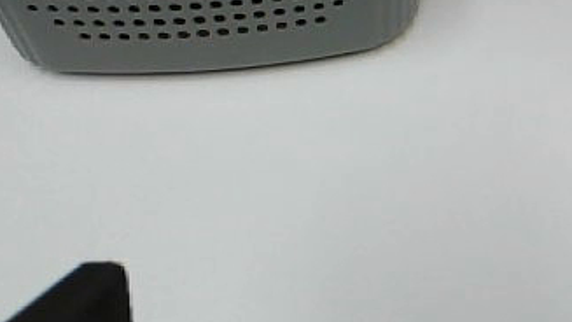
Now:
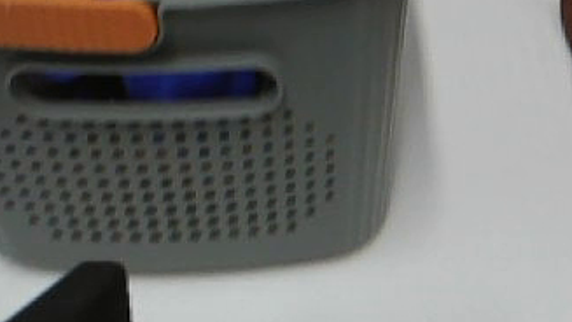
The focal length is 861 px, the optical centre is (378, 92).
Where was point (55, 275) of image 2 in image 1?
[87, 85]
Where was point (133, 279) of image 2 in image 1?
[164, 83]
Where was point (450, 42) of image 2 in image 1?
out of view
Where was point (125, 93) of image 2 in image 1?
out of view
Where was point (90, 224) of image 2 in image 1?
[115, 26]
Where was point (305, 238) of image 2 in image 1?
[335, 32]
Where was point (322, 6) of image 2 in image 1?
out of view
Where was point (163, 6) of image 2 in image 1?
out of view
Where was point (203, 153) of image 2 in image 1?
out of view
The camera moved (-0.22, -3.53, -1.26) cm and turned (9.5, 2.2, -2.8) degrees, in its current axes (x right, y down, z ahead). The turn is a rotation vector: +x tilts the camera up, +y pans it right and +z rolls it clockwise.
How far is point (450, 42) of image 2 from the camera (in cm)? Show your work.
In image 1: out of view, so can't triangulate
Depth ~ 65.5 cm
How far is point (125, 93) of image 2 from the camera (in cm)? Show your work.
In image 1: out of view, so can't triangulate
Depth ~ 40.5 cm
